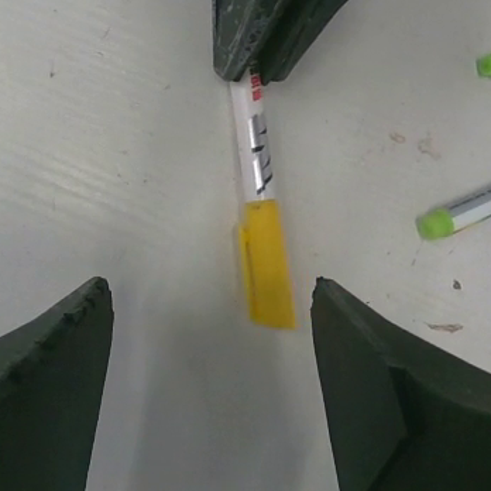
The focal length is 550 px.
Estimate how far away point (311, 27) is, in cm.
15.0
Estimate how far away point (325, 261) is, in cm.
19.2
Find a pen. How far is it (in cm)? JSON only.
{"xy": [261, 237], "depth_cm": 17.5}
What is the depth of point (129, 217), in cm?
17.4
